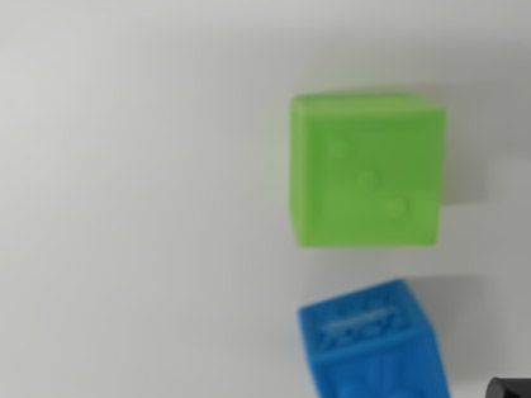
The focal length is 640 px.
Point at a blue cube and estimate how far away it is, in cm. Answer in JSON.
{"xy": [373, 350], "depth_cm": 26.7}
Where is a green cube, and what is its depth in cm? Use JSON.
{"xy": [366, 150], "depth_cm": 24.3}
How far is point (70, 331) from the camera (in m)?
0.320
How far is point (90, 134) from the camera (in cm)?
29.5
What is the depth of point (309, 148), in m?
0.242
